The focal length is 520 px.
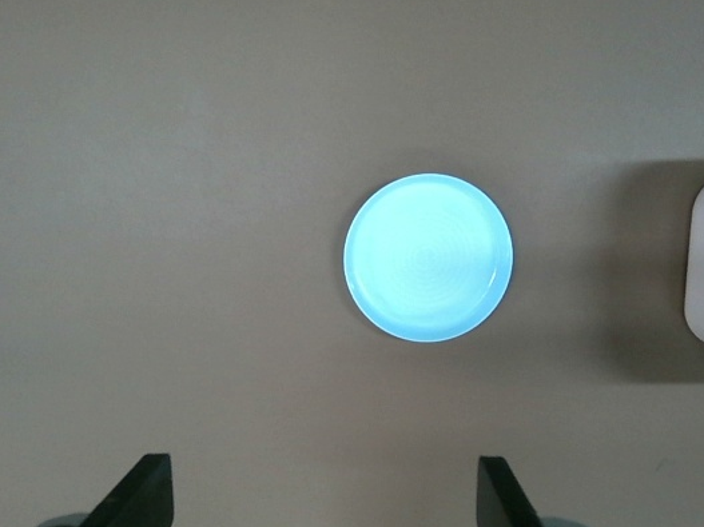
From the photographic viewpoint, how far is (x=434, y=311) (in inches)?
23.19

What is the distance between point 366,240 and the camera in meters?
0.580

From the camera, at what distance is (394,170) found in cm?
57.9

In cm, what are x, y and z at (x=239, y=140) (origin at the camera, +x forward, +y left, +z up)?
(57.7, 12.3, 13.5)

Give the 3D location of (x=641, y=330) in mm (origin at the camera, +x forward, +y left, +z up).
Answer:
(595, -339, -78)

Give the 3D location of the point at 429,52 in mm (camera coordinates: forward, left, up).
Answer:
(567, -84, 227)

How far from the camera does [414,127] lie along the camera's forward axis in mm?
575

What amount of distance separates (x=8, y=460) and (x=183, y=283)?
0.311m

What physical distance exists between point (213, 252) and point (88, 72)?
23.4 cm

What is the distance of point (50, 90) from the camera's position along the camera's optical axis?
1.879 feet

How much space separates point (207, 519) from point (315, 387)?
0.711 feet

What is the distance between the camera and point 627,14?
0.563 m

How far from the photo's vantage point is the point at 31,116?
57.6 cm

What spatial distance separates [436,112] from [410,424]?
359 millimetres

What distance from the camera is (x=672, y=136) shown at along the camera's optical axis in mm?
574

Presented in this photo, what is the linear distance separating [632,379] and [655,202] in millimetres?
208

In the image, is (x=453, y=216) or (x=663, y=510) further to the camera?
(x=663, y=510)

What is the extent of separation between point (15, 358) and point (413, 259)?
47.8 cm

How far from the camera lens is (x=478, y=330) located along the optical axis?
1.954 feet

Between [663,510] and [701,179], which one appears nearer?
[701,179]

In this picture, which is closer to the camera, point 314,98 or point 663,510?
point 314,98
